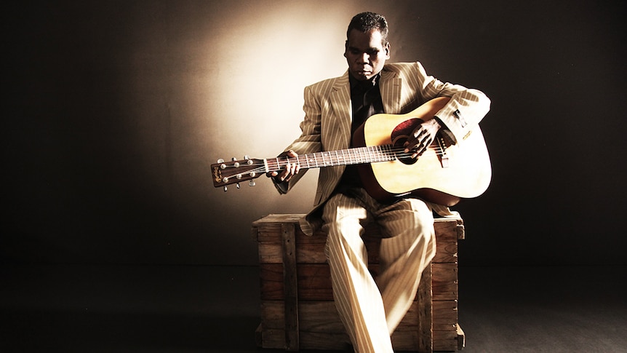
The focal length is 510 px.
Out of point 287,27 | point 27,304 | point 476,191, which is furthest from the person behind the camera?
point 287,27

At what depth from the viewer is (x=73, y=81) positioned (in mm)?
3980

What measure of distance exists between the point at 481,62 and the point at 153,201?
2.67m

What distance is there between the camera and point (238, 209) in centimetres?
395

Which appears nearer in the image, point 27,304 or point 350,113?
point 350,113

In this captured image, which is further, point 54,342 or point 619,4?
point 619,4

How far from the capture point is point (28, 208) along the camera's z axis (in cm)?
414

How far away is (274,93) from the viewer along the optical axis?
3.82 m

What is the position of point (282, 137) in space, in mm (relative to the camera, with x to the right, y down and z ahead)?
(-234, -297, 3850)

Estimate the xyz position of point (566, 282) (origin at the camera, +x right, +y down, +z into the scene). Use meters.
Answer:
(1.65, 0.69, 3.31)

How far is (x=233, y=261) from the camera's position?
398cm

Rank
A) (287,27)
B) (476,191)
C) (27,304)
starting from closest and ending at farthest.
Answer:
(476,191) → (27,304) → (287,27)

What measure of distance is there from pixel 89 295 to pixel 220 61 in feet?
6.19

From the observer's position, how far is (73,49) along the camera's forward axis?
396cm

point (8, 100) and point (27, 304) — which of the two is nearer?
point (27, 304)

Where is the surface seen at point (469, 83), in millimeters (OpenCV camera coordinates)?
(1114, -665, 3631)

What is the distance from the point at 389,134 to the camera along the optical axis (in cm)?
235

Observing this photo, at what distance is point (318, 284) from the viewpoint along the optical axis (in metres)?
2.47

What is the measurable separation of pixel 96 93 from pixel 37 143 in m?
0.66

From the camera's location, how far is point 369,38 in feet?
7.86

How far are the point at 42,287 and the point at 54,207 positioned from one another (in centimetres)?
82

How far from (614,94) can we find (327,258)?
8.58 ft

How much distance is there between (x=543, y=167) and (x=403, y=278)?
6.66 feet
